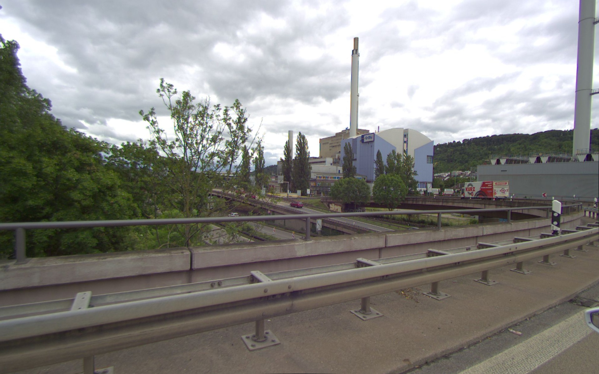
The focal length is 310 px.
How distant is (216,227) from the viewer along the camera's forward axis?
1088 cm

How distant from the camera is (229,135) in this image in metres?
11.7

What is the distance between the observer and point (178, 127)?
9.64 metres

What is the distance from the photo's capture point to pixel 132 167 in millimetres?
31206

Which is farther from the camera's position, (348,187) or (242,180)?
(348,187)

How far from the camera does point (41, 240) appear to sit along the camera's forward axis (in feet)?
55.5

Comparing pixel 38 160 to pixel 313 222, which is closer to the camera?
pixel 38 160

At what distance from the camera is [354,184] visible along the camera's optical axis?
6813 cm

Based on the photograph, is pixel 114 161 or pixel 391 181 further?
pixel 391 181

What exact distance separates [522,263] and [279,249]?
133ft

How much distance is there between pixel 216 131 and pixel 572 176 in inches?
3517

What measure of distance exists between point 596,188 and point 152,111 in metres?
90.0

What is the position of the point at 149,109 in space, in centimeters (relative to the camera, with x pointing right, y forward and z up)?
(-491, 992, 247)

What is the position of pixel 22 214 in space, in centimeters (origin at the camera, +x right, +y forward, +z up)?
(-1601, 1763, -140)

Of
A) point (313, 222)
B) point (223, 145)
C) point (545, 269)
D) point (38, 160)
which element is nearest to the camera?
point (545, 269)

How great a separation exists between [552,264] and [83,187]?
19.7 m

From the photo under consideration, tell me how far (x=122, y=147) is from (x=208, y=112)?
2614 cm

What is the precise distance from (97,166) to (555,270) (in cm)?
2221

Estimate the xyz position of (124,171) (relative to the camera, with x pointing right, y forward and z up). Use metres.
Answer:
(-18.58, 32.24, 1.78)

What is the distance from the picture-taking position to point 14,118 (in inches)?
662

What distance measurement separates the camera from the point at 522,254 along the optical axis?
497cm

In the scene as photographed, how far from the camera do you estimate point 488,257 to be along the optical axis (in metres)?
4.38

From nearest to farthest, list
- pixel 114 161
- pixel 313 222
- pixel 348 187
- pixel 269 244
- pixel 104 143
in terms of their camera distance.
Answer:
pixel 104 143
pixel 114 161
pixel 269 244
pixel 313 222
pixel 348 187
